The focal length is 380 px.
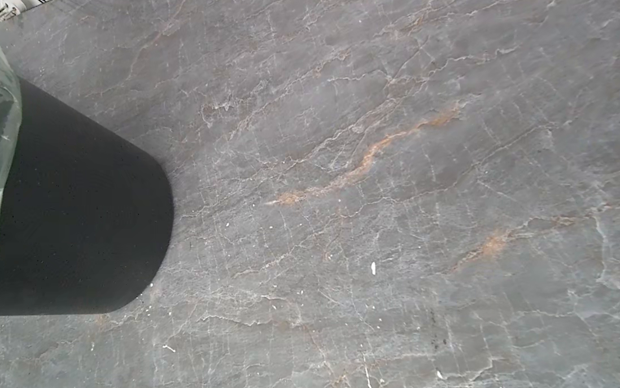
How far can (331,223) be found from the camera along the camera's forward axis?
1.054 feet

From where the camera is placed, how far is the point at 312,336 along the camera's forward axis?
301mm

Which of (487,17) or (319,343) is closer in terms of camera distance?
(319,343)

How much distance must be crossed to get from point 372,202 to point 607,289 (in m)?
0.158

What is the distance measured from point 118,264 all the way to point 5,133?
140mm

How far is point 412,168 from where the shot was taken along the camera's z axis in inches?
12.20

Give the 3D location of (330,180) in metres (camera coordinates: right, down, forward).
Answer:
(0.016, -0.010, 0.332)

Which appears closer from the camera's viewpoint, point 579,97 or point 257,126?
point 579,97

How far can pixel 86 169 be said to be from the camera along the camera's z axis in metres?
0.289

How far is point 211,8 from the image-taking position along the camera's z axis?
1.443 ft

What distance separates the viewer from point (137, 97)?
447mm

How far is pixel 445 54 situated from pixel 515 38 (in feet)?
0.164

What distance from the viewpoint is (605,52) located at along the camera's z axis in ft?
0.938

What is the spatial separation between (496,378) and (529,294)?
57 millimetres

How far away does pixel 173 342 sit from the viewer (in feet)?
1.128

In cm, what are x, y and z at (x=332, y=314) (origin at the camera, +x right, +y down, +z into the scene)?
(1.7, 9.0, 30.0)

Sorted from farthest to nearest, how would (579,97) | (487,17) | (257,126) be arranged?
(257,126), (487,17), (579,97)

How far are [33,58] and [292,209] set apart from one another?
0.501 metres

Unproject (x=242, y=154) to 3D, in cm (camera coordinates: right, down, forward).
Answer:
(-6.8, -3.5, 37.2)

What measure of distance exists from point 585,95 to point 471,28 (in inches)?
3.78

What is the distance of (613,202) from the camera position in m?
0.259

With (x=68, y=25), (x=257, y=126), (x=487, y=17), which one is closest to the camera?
(x=487, y=17)

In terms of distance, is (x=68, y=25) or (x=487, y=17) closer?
(x=487, y=17)
